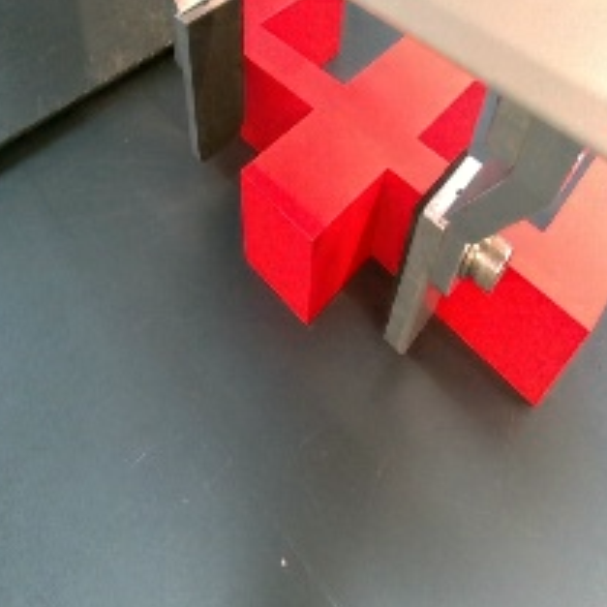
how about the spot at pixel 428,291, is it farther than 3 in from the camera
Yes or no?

yes

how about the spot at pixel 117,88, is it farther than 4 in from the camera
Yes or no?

yes

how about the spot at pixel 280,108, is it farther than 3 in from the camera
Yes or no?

yes

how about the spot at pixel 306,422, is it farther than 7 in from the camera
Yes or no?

no

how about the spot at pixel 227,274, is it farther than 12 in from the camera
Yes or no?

no

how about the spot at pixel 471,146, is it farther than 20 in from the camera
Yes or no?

no

